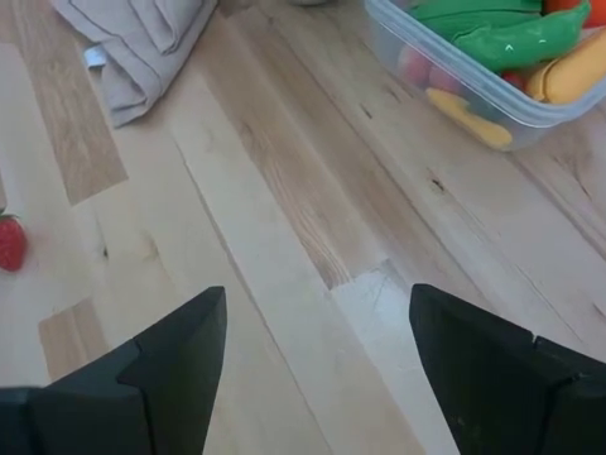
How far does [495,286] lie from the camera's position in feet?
0.840

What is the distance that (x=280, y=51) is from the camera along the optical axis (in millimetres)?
346

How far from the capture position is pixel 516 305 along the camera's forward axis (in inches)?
9.87

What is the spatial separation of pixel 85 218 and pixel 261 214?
12.9 cm

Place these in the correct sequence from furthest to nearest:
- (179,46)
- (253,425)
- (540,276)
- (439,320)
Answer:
(179,46) > (540,276) > (253,425) > (439,320)

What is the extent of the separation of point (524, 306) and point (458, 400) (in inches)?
7.63

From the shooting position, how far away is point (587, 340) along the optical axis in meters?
0.241

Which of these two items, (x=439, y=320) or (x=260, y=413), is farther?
(x=260, y=413)

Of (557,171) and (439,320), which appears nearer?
(439,320)

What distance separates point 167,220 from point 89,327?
0.086 m

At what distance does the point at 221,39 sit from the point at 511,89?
0.787 feet

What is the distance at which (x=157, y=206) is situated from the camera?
0.289 meters

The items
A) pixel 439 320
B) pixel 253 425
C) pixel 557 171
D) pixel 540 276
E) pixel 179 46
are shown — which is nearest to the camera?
pixel 439 320

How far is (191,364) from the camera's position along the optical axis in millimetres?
75

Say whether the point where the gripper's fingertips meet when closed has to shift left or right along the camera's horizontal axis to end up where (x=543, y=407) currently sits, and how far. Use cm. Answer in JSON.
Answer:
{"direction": "right", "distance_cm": 3.1}

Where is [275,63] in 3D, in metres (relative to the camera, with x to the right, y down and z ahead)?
(-0.023, -0.136, 0.340)

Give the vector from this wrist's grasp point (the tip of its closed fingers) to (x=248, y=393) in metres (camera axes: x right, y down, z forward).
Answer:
(-0.037, 0.077, 0.126)

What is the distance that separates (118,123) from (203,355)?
0.953 feet

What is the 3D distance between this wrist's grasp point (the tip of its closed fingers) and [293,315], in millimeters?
148

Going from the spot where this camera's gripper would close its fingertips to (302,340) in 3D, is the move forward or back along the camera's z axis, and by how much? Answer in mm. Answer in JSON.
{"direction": "forward", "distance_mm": 137}

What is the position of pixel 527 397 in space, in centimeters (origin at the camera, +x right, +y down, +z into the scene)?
(3.5, 2.6, 6.5)

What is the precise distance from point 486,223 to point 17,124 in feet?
1.217

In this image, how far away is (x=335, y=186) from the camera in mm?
289

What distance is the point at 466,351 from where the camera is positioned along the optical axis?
8.1cm

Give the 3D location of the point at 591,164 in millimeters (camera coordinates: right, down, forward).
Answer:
(196, -42, 288)

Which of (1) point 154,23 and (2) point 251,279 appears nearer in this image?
(2) point 251,279

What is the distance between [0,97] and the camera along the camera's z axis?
0.340m
